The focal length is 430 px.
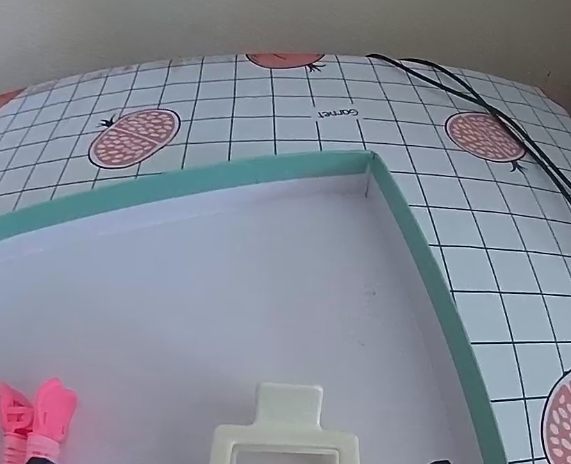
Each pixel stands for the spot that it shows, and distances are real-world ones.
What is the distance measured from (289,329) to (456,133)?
208 millimetres

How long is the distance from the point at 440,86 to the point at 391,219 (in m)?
0.182

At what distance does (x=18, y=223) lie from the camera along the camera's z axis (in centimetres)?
20.5

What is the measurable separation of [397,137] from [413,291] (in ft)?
0.441

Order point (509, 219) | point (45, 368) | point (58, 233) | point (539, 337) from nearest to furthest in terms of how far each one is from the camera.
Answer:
point (45, 368)
point (539, 337)
point (58, 233)
point (509, 219)

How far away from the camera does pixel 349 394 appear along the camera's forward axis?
167 mm

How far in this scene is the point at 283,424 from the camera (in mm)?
135

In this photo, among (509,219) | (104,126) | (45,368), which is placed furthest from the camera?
(104,126)

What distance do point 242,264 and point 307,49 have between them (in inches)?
11.95

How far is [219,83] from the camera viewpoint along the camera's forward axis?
13.24 inches

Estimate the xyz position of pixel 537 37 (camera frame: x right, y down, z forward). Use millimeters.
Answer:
(278, -234, 381)

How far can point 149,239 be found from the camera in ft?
0.723

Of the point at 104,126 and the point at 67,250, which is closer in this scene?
the point at 67,250

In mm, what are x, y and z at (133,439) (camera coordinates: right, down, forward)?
(-62, 83, 151)

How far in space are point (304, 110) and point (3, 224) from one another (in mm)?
215

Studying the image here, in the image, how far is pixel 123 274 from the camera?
8.09 inches

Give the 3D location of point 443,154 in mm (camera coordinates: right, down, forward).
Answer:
(109, -58, 280)

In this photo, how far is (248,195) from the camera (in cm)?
23.1

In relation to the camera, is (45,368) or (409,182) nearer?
(45,368)

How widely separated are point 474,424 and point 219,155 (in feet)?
0.695

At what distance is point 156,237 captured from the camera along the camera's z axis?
0.221 m

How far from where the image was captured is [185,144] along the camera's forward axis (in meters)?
0.282
